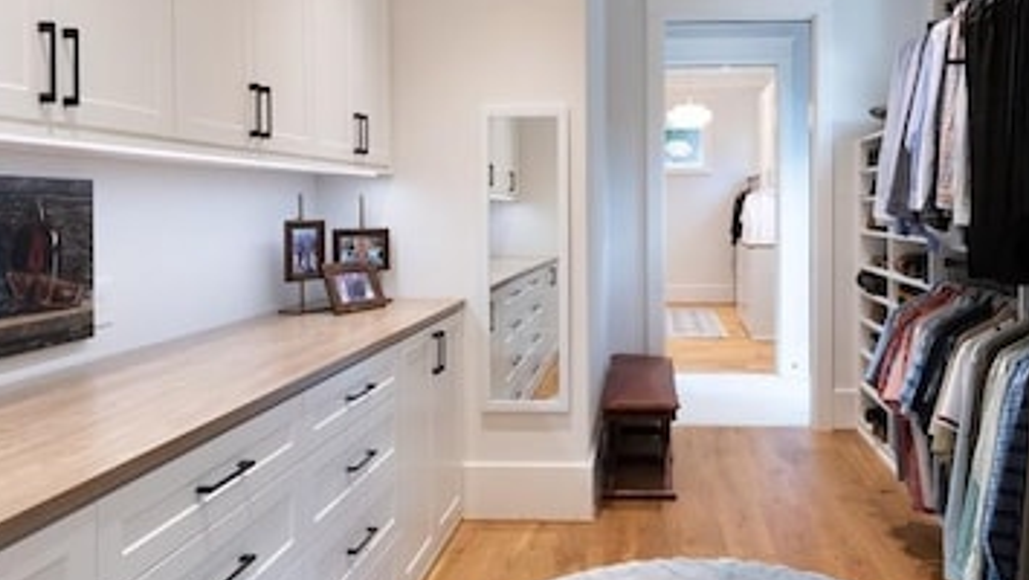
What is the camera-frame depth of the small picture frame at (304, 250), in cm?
281.8
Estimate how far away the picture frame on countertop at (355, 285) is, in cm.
281.1
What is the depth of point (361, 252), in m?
3.039
